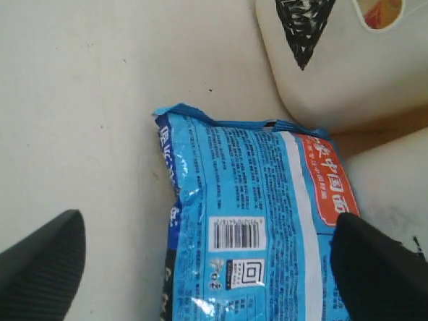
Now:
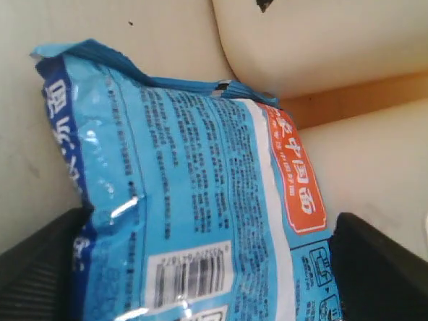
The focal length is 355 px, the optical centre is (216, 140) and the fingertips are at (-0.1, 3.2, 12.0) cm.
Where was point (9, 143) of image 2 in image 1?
[143, 160]
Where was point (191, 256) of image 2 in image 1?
[235, 221]
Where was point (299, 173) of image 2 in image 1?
[333, 184]
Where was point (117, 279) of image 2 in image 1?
[193, 228]
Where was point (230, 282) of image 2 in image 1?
[264, 243]
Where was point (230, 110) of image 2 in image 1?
[266, 138]
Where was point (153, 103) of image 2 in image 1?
[213, 135]
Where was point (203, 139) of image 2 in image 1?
[244, 155]
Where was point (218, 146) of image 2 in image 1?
[255, 159]
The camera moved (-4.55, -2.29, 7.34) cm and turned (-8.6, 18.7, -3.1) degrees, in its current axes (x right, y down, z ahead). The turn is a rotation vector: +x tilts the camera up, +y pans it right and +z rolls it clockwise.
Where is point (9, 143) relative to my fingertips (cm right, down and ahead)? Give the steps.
Match in image 1: (143, 160)
Lens distortion: small
Corrected for the turn = (143, 160) rotated by (8.6, -18.7, 3.1) degrees = (8, 97)
Disparity in y = 97 − 143 = -46 px
Pixels from centre = 97 − 140 = -43 px
Depth = (focal length × move down − pixels from centre × move ahead) ÷ disparity = (355 × (-2.29) − (-43) × 7.34) ÷ (-46) = (-812.95 − (-315.62)) ÷ (-46) = -497.33 ÷ (-46) = 10.8 cm
Right of the camera = (x − centre x) × depth ÷ focal length = (9 − 216) × 10.8 ÷ 355 = -6.3 cm
Down from the camera = (y − centre y) × depth ÷ focal length = (143 − 140) × 10.8 ÷ 355 = 0.1 cm
Offset = (right, down, depth) − fingertips = (-6.3, 0.1, 10.8) − (-0.1, 3.2, 12.0) = (-6.2, -3.1, -1.2) cm
Would the fingertips close on that exact spot? no
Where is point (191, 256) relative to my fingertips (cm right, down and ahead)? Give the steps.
Match in image 1: (235, 221)
Lens distortion: small
Corrected for the turn = (235, 221) rotated by (8.6, -18.7, 3.1) degrees = (114, 166)
Disparity in y = 166 − 256 = -90 px
Pixels from centre = 166 − 140 = 26 px
Depth = (focal length × move down − pixels from centre × move ahead) ÷ disparity = (355 × (-2.29) − 26 × 7.34) ÷ (-90) = (-812.95 − 190.84) ÷ (-90) = -1003.79 ÷ (-90) = 11.2 cm
Right of the camera = (x − centre x) × depth ÷ focal length = (191 − 216) × 11.2 ÷ 355 = -0.8 cm
Down from the camera = (y − centre y) × depth ÷ focal length = (256 − 140) × 11.2 ÷ 355 = 3.7 cm
Offset = (right, down, depth) − fingertips = (-0.8, 3.7, 11.2) − (-0.1, 3.2, 12.0) = (-0.7, 0.5, -0.8) cm
Would the fingertips close on that exact spot? yes
